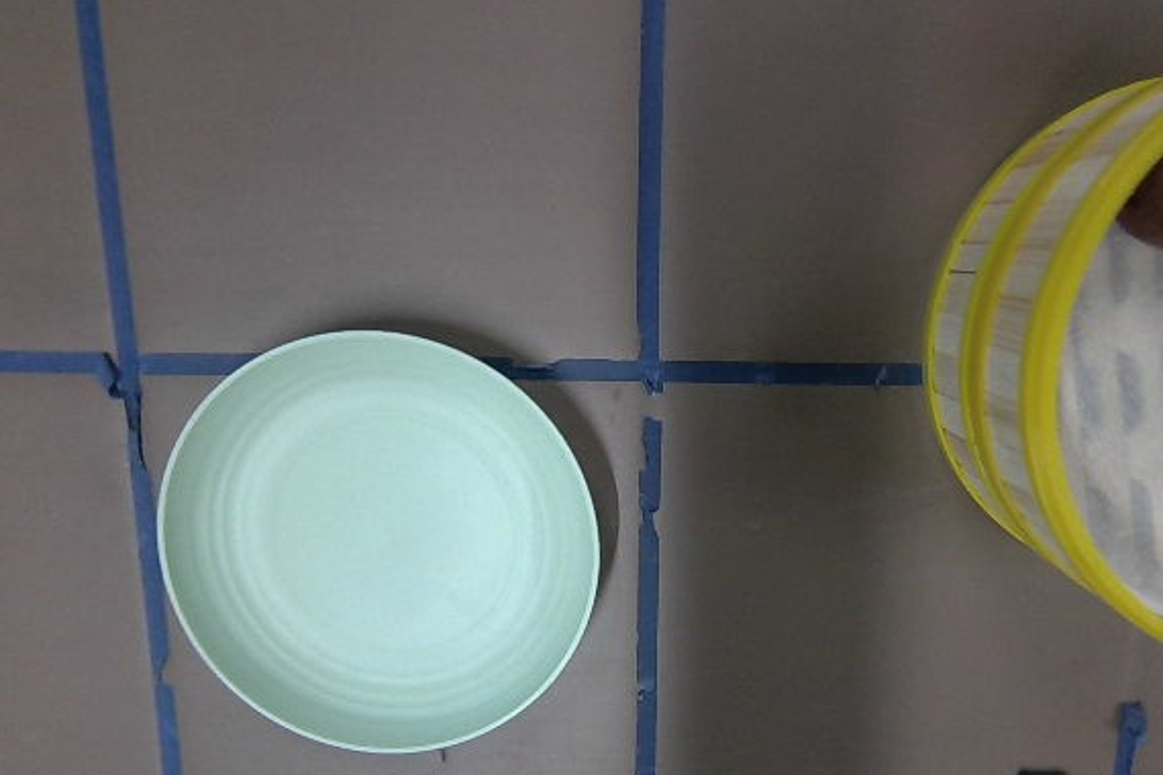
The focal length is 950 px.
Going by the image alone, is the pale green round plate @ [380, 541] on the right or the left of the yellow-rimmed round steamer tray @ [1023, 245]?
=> left
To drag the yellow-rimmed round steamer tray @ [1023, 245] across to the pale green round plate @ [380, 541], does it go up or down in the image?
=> down
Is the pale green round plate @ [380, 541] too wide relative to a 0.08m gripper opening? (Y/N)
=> Y
